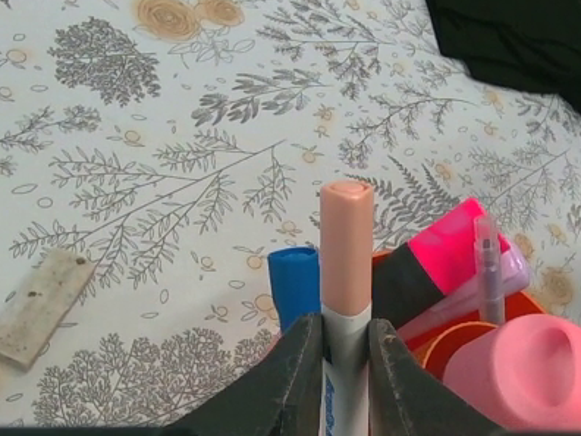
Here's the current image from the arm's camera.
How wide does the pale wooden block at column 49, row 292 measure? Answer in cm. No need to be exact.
2 cm

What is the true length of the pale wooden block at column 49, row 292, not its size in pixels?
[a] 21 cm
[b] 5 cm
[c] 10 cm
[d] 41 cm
[b]

